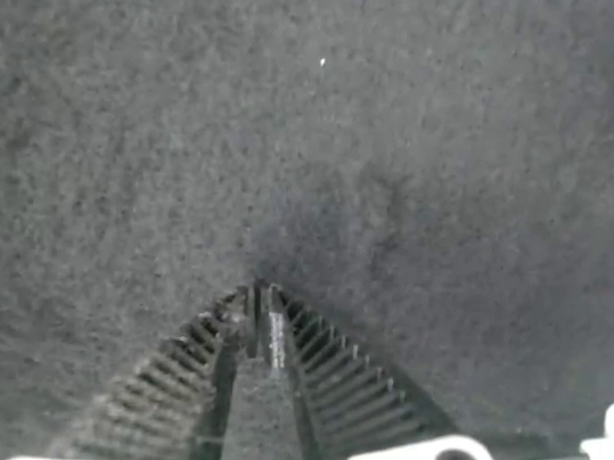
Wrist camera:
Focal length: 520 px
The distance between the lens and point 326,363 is 0.099 m.
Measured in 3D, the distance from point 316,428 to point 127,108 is 0.074 m.
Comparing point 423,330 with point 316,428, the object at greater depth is point 423,330.
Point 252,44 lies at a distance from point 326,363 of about 0.065 m.
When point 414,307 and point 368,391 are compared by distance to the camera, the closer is point 368,391.
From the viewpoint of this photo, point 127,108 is 0.108 m away.
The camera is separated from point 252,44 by 0.105 m.
